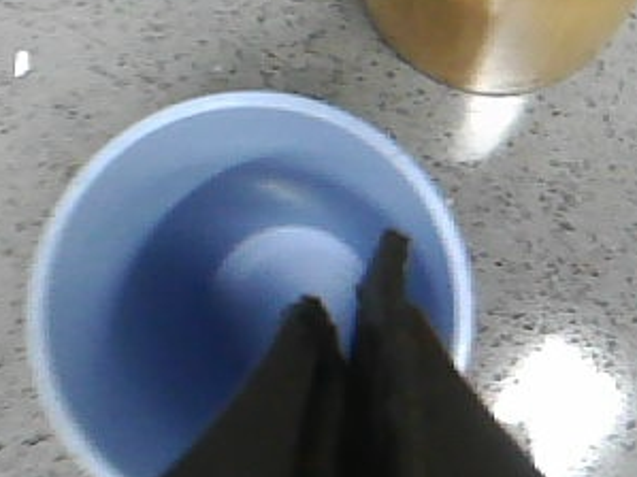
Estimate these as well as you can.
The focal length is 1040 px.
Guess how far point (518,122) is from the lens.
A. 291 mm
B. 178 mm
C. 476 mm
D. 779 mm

A.

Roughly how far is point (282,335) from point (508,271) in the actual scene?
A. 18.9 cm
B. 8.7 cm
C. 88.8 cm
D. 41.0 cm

A.

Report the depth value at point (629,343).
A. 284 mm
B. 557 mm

A.

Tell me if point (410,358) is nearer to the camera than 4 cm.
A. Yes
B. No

B.

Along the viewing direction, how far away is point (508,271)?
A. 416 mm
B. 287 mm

B.

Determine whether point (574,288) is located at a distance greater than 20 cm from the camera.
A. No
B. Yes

B.

